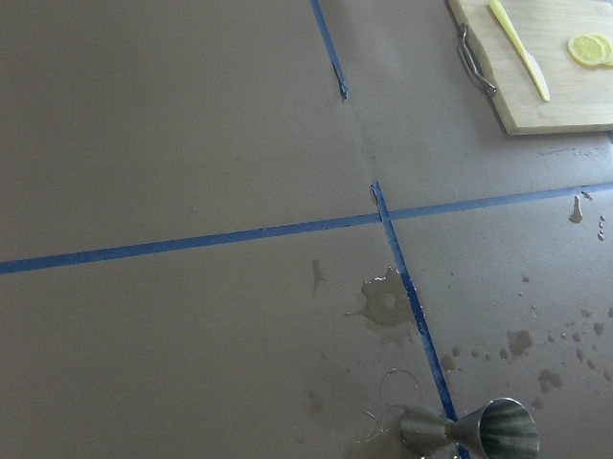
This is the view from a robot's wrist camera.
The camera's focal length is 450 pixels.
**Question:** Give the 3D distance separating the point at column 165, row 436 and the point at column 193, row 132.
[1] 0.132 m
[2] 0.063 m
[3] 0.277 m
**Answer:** [3]

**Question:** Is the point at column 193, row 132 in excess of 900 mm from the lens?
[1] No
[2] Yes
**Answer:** [1]

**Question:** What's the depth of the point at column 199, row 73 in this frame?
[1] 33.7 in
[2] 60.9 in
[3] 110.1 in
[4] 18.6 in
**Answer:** [4]

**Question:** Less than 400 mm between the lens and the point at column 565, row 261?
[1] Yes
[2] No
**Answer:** [2]

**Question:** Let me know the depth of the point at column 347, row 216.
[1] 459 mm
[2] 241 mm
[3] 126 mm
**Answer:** [1]

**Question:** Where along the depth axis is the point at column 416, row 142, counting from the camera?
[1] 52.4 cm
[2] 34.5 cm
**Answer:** [1]

